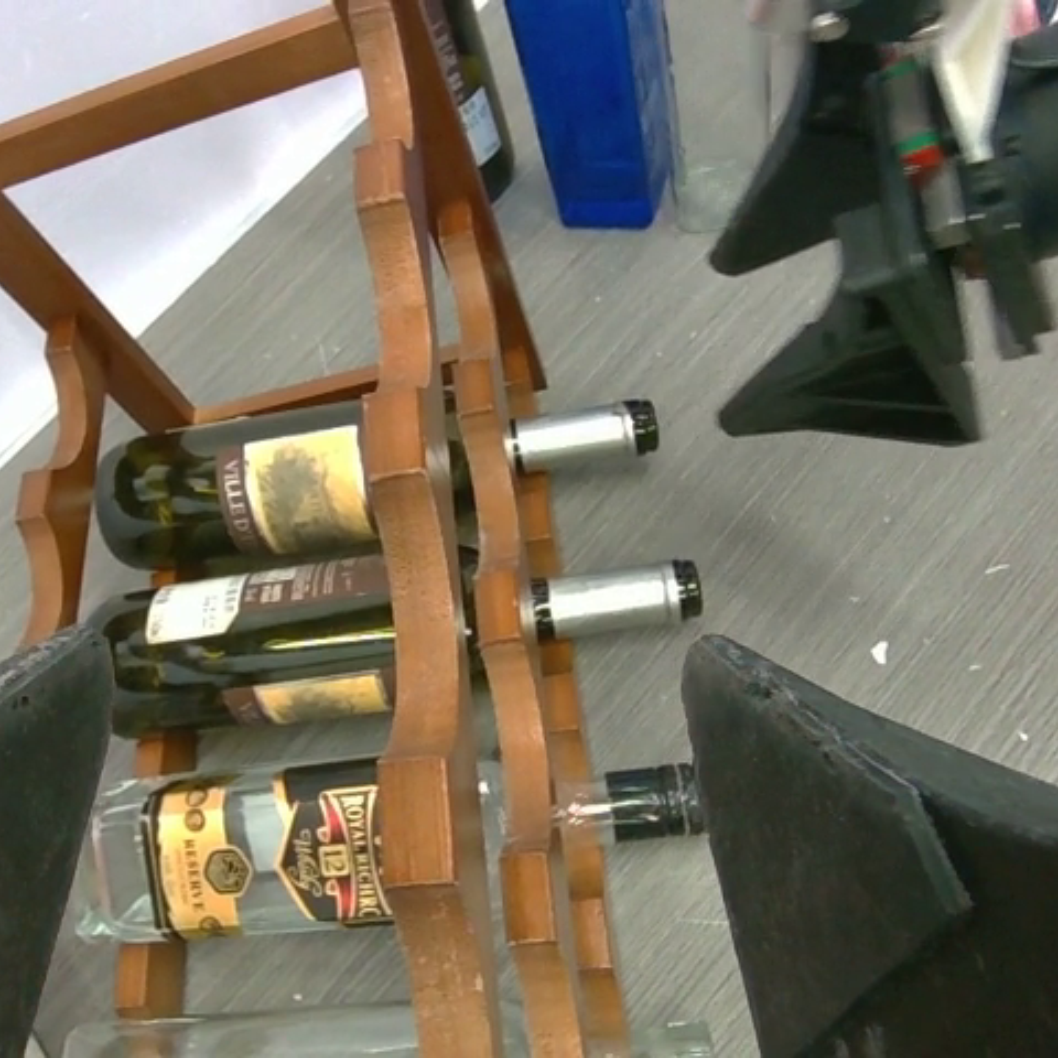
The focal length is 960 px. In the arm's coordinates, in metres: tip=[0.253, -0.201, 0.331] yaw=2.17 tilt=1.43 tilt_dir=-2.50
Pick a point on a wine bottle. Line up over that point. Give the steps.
Wine bottle: at (232, 854)
Going straight down, the gripper lands at: (637, 942)
Gap right in the picture ≈ -0.150 m
Gap up in the picture ≈ 0.030 m
Picture right, in the arm's axes = (cos(yaw), sin(yaw)) = (cos(2.17), sin(2.17)) = (-0.564, 0.826)
Picture up, in the arm's axes = (-sin(yaw), cos(yaw)) = (-0.826, -0.564)
Move = gap right × picture right + gap up × picture up = -0.150 × (-0.564, 0.826) + 0.030 × (-0.826, -0.564) = (0.060, -0.141) m
Goal = tip + move = (0.253, -0.201) + (0.060, -0.141) = (0.313, -0.342) m
Length of the move = √(0.060² + (-0.141)²) = 0.153 m
Lined up already (within 0.02 m)? 0.153 ≥ 0.02, so no
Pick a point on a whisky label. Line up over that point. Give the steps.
Whisky label: at (322, 792)
Going straight down, the gripper lands at: (637, 942)
Gap right in the picture ≈ -0.110 m
Gap up in the picture ≈ 0.051 m
Picture right, in the arm's axes = (cos(yaw), sin(yaw)) = (cos(2.17), sin(2.17)) = (-0.564, 0.826)
Picture up, in the arm's axes = (-sin(yaw), cos(yaw)) = (-0.826, -0.564)
Move = gap right × picture right + gap up × picture up = -0.110 × (-0.564, 0.826) + 0.051 × (-0.826, -0.564) = (0.020, -0.120) m
Goal = tip + move = (0.253, -0.201) + (0.020, -0.120) = (0.273, -0.321) m
Length of the move = √(0.020² + (-0.120)²) = 0.122 m
Lined up already (within 0.02 m)? 0.122 ≥ 0.02, so no
